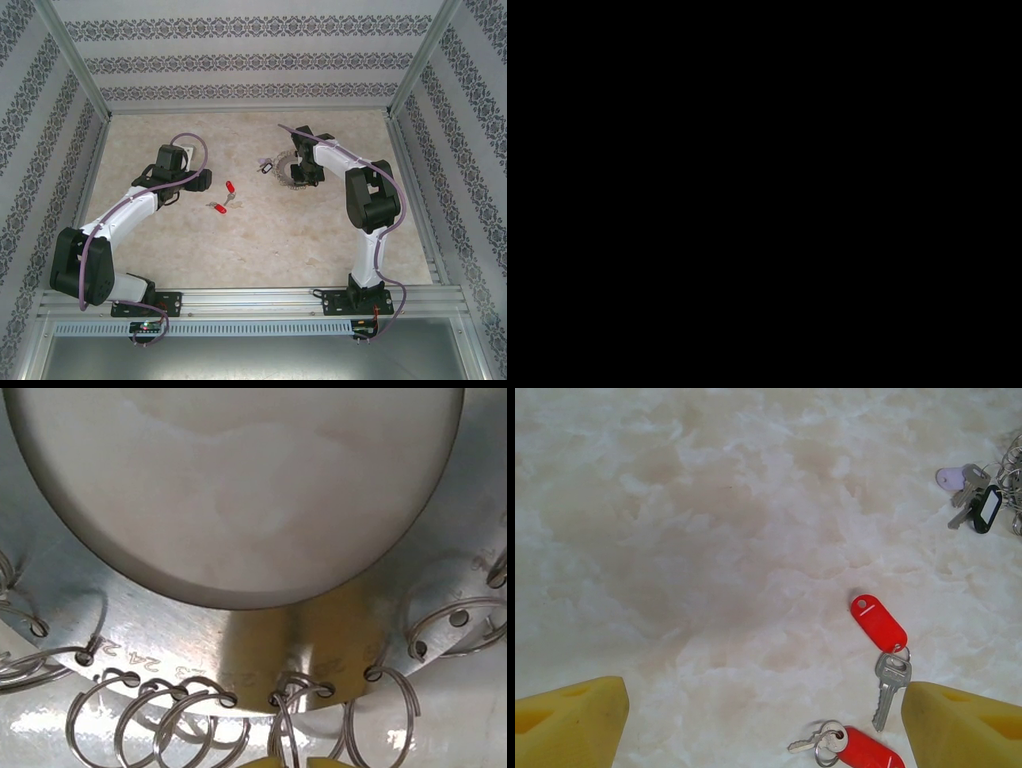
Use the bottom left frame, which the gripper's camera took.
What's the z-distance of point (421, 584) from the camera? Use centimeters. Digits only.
9.6
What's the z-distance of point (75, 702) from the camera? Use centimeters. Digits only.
11.3
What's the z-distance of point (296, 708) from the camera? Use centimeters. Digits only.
10.6
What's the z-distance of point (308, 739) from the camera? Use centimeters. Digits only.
11.0
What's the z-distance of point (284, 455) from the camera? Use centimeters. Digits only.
9.3
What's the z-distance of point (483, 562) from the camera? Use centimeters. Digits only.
9.4
